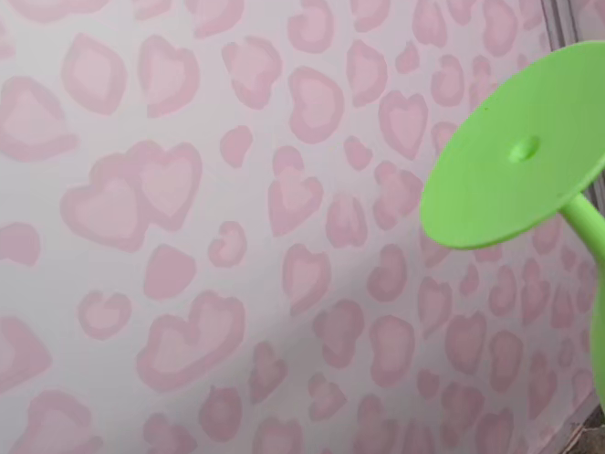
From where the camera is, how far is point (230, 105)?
0.57m

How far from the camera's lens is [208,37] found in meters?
0.55

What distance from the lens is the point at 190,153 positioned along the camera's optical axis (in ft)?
1.81

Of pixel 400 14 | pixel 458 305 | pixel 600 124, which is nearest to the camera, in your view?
pixel 600 124

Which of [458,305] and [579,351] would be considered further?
[579,351]

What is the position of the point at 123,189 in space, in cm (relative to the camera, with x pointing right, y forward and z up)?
(-14.6, 52.4, 3.2)

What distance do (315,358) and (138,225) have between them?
220 millimetres

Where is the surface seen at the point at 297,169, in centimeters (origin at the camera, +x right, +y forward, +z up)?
(-0.4, 61.1, 5.6)

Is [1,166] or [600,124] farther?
[1,166]

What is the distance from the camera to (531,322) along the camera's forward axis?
0.82 meters

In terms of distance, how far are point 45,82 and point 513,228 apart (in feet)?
1.41

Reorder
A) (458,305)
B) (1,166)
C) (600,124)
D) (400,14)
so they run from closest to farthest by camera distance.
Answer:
(600,124) → (1,166) → (400,14) → (458,305)

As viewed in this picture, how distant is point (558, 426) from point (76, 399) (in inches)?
25.43

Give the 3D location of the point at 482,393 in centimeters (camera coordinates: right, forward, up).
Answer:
(22.6, 77.0, -18.9)

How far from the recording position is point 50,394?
505mm

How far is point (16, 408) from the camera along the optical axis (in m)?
0.49

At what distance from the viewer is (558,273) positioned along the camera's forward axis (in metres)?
0.84

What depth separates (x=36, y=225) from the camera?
0.49 meters

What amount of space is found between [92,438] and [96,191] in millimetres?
182

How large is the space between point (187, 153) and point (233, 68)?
87mm

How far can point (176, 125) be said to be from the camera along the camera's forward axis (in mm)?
543

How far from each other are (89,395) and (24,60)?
250 mm

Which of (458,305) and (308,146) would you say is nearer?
(308,146)
